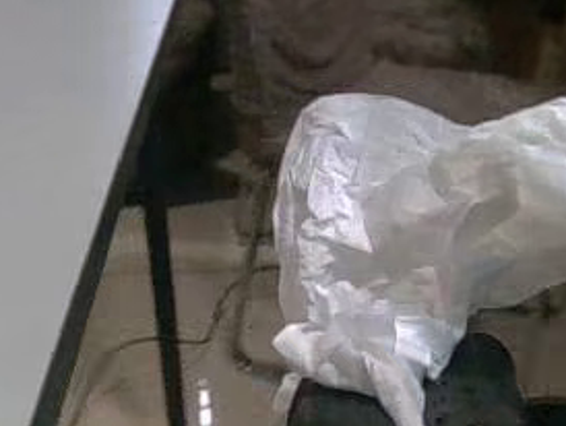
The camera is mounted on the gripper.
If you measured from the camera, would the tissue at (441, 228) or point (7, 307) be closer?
Going with the tissue at (441, 228).
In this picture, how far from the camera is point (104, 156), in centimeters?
The depth is 34.7 cm.
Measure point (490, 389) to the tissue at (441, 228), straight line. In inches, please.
Straight line: 0.9 in.
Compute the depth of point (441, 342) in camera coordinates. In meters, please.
Looks like 0.082 m.
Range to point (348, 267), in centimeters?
It's about 9.3 cm away.
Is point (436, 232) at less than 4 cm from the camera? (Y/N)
N
